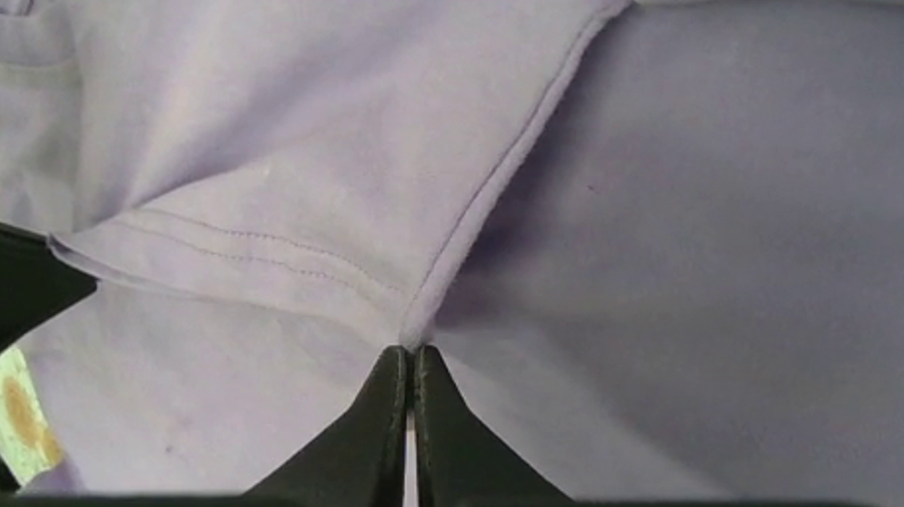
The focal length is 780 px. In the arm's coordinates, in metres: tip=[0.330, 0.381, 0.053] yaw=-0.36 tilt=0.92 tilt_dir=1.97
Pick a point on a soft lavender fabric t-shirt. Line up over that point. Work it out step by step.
Soft lavender fabric t-shirt: at (719, 249)
Where the gripper would land: (512, 321)
Gap right in the image: about 0.044 m
Gap up in the image: about 0.024 m
Image right, in the arm's axes = (cos(yaw), sin(yaw)) = (cos(-0.36), sin(-0.36)) = (0.936, -0.352)
Image up, in the arm's axes = (-sin(yaw), cos(yaw)) = (0.352, 0.936)
Move = gap right * image right + gap up * image up = 0.044 * (0.936, -0.352) + 0.024 * (0.352, 0.936) = (0.050, 0.007) m
New position = tip + move = (0.330, 0.381) + (0.050, 0.007) = (0.380, 0.388) m
Distance to move = sqrt(0.050^2 + 0.007^2) = 0.050 m
Lined up already (within 0.02 m)? 0.050 >= 0.02, so no
